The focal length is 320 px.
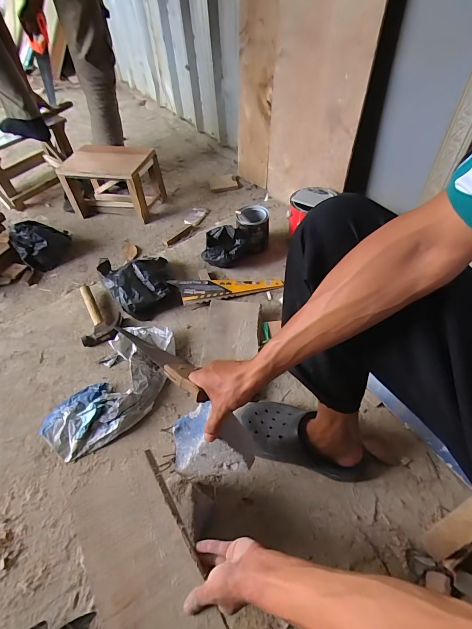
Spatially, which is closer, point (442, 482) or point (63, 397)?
point (442, 482)

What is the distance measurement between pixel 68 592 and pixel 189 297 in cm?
68.0

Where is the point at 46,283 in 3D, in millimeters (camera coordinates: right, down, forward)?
(-667, -110, 1139)

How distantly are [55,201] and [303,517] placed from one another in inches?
61.44

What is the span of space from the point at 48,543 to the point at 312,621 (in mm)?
546

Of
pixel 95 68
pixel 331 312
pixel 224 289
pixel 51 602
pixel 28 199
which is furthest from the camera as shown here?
pixel 28 199

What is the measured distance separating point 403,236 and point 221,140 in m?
1.664

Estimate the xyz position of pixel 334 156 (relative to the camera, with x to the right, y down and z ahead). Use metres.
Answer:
(0.330, -0.530, 1.087)

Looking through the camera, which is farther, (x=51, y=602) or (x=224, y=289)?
(x=224, y=289)

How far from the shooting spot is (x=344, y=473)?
24.54 inches

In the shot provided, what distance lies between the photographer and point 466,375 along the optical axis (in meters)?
0.377

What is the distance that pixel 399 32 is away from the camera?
80.3 cm

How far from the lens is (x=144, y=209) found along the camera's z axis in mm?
1311

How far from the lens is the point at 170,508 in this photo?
50.6 cm

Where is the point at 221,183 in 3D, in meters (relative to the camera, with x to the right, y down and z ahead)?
(-0.072, -0.629, 1.559)

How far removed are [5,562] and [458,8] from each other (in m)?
1.543

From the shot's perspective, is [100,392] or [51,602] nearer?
[51,602]

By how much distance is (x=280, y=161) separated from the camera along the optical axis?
1.216 metres

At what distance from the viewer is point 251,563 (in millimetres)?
400

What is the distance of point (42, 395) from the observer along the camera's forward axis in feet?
2.702

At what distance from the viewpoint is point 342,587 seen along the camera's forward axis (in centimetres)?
31.9

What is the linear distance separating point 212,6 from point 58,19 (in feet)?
2.443

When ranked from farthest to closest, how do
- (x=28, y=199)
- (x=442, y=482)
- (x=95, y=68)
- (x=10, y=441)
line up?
(x=28, y=199), (x=95, y=68), (x=10, y=441), (x=442, y=482)
